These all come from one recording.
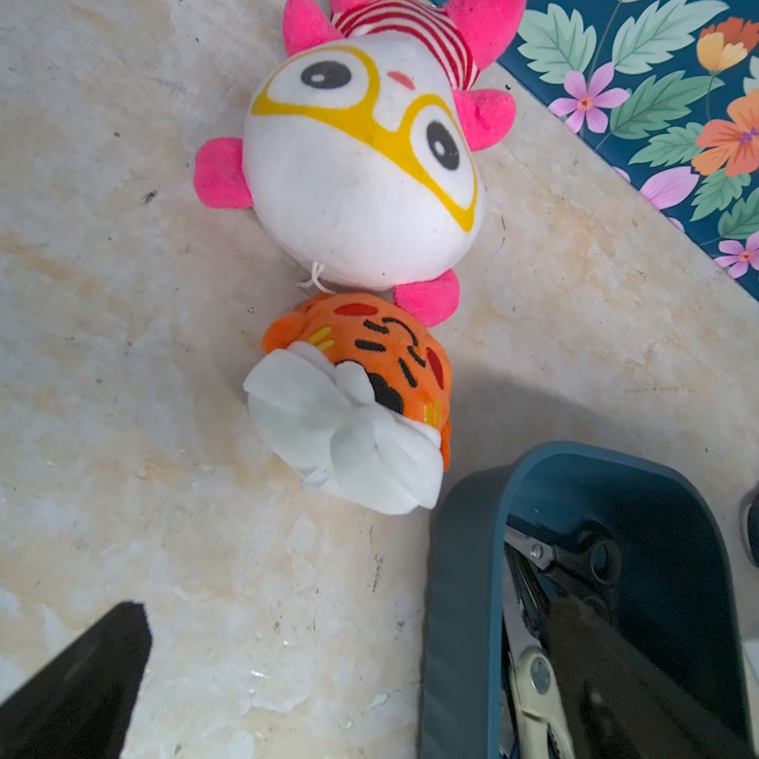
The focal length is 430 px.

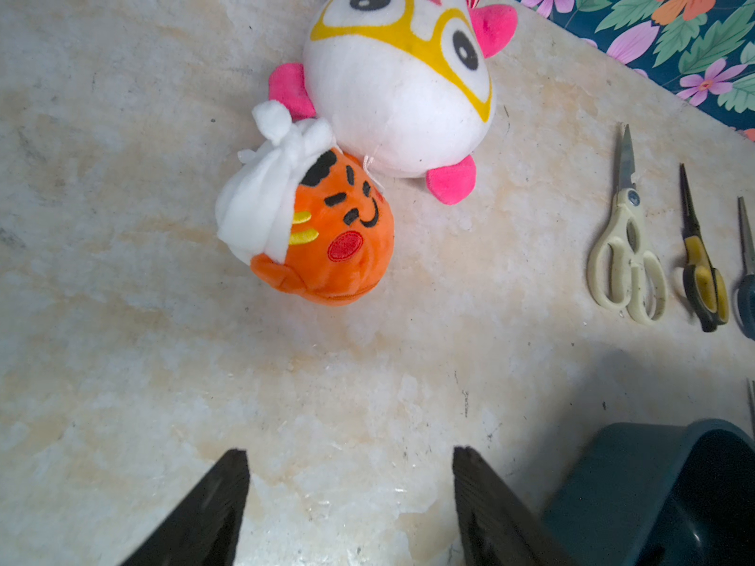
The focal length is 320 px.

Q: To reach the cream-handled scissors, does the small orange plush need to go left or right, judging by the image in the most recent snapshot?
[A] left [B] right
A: B
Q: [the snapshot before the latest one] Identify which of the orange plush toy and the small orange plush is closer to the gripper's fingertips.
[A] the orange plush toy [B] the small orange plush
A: A
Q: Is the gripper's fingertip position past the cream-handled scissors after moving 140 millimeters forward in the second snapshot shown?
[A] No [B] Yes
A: A
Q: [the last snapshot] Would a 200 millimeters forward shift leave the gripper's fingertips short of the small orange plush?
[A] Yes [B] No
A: B
